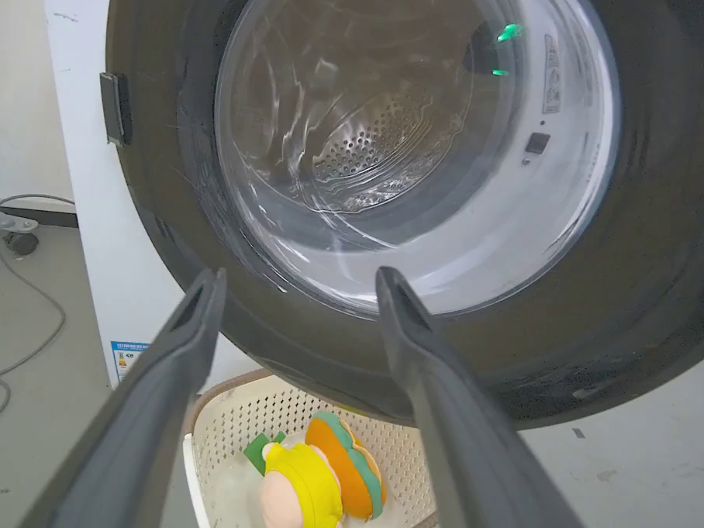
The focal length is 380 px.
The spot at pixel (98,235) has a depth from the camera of 16.4 inches.
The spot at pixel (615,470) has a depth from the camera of 27.9 inches.
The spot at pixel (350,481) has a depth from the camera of 19.7 inches.
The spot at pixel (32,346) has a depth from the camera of 25.0 inches.
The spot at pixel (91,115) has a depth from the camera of 13.5 inches.
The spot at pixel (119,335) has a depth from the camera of 20.0 inches.
